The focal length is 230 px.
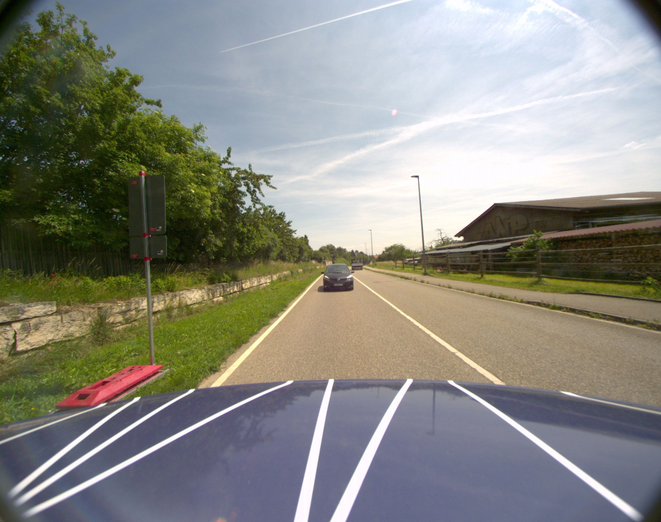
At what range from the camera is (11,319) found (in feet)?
11.8

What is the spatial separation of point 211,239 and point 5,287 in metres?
5.50

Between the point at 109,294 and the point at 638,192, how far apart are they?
4127cm

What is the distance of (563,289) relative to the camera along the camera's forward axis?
332 inches

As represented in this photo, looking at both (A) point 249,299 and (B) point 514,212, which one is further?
(B) point 514,212

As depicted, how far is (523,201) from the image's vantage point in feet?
79.0

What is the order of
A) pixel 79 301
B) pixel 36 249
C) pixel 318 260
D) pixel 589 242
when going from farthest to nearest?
pixel 318 260
pixel 589 242
pixel 36 249
pixel 79 301

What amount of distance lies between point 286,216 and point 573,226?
29.1 metres

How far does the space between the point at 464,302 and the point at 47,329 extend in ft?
34.9

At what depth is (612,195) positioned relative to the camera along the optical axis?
76.6 ft

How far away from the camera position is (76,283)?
235 inches

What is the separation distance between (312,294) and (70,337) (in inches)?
357

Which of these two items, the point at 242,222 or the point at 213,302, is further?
the point at 242,222

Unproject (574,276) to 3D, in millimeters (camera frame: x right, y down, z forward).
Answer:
(12386, 647, 11857)

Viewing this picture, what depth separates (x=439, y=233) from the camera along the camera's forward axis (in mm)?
45890

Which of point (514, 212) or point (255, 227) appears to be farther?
point (514, 212)

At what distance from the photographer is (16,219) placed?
532 cm

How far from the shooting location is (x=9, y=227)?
16.5 feet

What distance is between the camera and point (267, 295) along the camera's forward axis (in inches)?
495

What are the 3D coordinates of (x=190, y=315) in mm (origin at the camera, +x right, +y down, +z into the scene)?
(-4675, 1710, 7657)

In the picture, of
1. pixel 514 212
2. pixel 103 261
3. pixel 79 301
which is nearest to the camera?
pixel 79 301

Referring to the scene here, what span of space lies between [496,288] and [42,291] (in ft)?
48.2

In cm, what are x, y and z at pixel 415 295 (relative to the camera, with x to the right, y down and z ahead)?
(379, 145, 1046)
